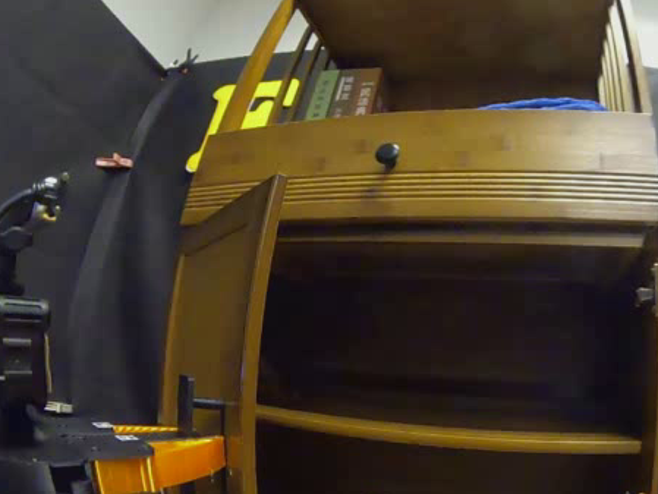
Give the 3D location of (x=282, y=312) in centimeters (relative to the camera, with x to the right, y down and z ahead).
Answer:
(-9.0, 13.4, 86.6)

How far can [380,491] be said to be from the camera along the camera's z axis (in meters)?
0.743

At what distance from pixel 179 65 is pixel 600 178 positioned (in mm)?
1417

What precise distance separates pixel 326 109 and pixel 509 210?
560 mm

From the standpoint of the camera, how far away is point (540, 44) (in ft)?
2.591

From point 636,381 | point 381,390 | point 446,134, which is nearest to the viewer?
point 636,381

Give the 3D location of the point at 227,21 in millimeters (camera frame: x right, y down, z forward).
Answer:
(-557, -1137, 1908)

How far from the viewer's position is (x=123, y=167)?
122.6 cm

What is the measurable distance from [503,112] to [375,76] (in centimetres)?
45.8

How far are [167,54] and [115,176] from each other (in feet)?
2.864

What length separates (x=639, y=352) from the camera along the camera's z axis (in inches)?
15.12

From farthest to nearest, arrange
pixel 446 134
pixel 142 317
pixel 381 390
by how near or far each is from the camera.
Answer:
pixel 142 317
pixel 381 390
pixel 446 134

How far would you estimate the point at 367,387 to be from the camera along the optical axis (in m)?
0.824

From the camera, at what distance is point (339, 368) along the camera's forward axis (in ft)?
2.814

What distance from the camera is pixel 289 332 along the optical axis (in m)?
0.886

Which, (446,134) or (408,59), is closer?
(446,134)

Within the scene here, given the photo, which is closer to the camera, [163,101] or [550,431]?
[550,431]

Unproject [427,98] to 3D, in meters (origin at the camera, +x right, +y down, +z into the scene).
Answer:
(0.193, -0.370, 0.973)

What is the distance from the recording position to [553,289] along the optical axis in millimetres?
756

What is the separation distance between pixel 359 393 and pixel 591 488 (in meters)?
0.453

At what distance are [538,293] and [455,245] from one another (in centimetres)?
38.7

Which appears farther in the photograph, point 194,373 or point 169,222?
point 169,222

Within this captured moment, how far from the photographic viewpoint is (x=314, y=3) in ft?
2.740
